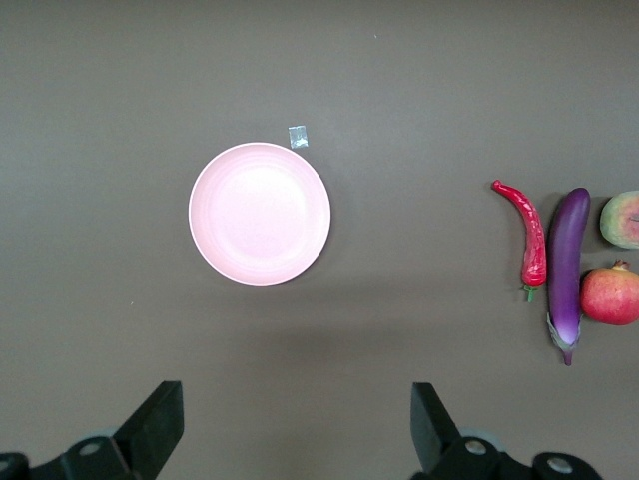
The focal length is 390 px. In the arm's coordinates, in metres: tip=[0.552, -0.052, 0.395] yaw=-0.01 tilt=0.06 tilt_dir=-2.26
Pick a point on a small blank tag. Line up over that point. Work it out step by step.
Small blank tag: at (296, 132)
Going straight down, the gripper lands at: (326, 250)
Error right in the image ≈ -0.040 m
Error up in the image ≈ 0.168 m
Image right, in the arm's axes = (cos(yaw), sin(yaw)) = (cos(-0.01), sin(-0.01)) = (1.000, -0.010)
Image up, in the arm's axes = (-sin(yaw), cos(yaw)) = (0.010, 1.000)
Move = error right * image right + error up * image up = -0.040 * (1.000, -0.010) + 0.168 * (0.010, 1.000) = (-0.038, 0.168) m
Goal = tip + move = (0.552, -0.052) + (-0.038, 0.168) = (0.514, 0.116) m
Distance to move = sqrt((-0.038)^2 + 0.168^2) = 0.172 m
Already lined up (within 0.02 m)? 0.172 >= 0.02, so no
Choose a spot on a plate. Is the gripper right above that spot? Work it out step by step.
Plate: at (258, 204)
Going straight down, the gripper lands at: (326, 250)
Error right in the image ≈ -0.096 m
Error up in the image ≈ 0.067 m
Image right, in the arm's axes = (cos(yaw), sin(yaw)) = (cos(-0.01), sin(-0.01)) = (1.000, -0.010)
Image up, in the arm's axes = (-sin(yaw), cos(yaw)) = (0.010, 1.000)
Move = error right * image right + error up * image up = -0.096 * (1.000, -0.010) + 0.067 * (0.010, 1.000) = (-0.095, 0.068) m
Goal = tip + move = (0.552, -0.052) + (-0.095, 0.068) = (0.457, 0.016) m
Distance to move = sqrt((-0.095)^2 + 0.068^2) = 0.117 m
Lined up (within 0.02 m)? 0.117 >= 0.02, so no
